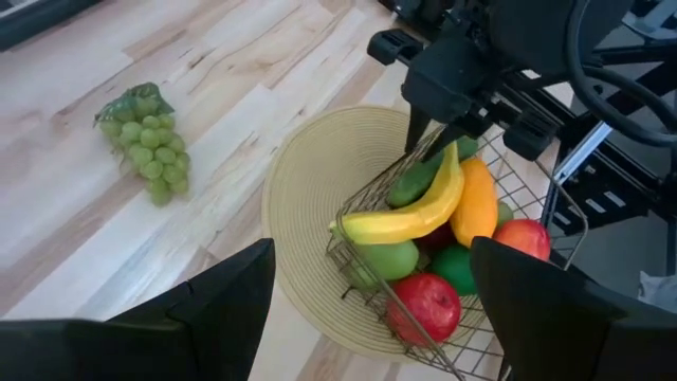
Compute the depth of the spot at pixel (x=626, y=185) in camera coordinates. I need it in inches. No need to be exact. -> 27 in
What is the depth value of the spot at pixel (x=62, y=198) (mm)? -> 360 mm
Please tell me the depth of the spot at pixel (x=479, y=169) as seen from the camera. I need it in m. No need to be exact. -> 0.42 m
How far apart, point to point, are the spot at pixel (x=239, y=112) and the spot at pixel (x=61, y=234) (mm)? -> 245 mm
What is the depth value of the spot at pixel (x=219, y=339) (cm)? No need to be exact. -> 7 cm
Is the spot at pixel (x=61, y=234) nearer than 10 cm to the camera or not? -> Nope
